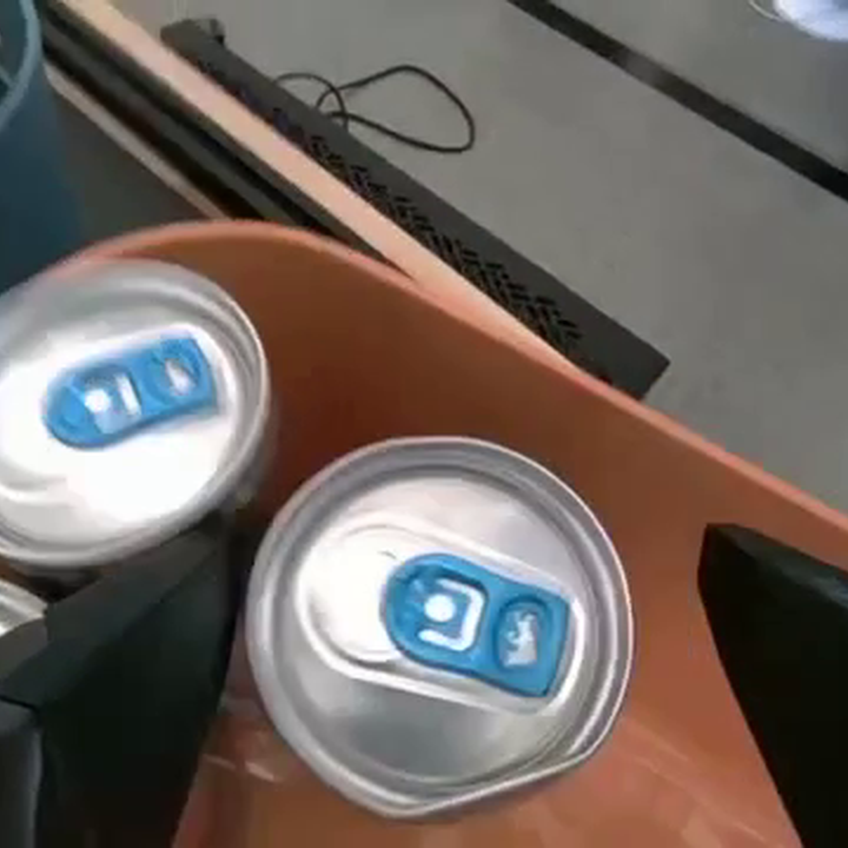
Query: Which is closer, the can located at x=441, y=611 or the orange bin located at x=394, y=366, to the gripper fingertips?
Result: the can
